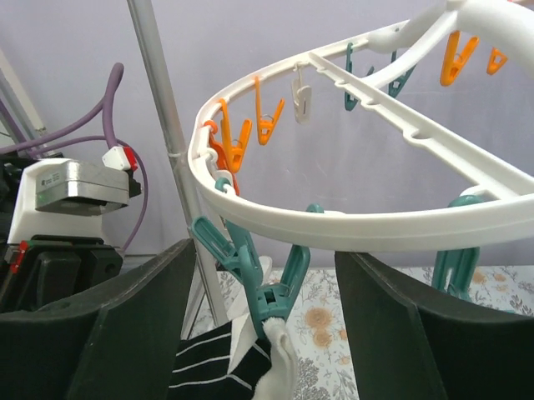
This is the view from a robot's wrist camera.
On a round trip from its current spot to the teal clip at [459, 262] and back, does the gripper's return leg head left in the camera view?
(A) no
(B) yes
B
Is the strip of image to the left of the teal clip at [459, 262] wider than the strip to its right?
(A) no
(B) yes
B
